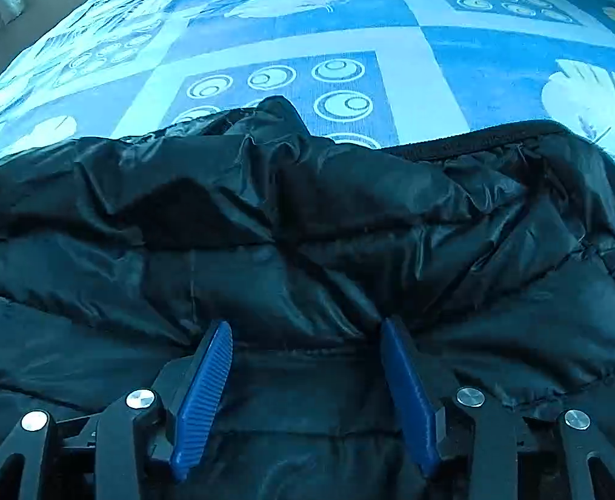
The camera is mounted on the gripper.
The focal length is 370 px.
how far is it the point at (x=547, y=196) to the point at (x=280, y=373)
In mm, please.

120 mm

What's the distance from my viewpoint to the point at (x=222, y=354) (mm)?

106 mm

Are the camera and the point at (x=280, y=373) separated by more than 70 mm?

yep

what depth is the point at (x=341, y=149) at
In mm, please.

133 mm

Can you see whether the point at (x=216, y=2) or the point at (x=547, y=196) is farther from the camera?

the point at (x=216, y=2)

Measure the straight-line distance from the point at (x=222, y=354) to the point at (x=518, y=349). In mm, please.

94 mm

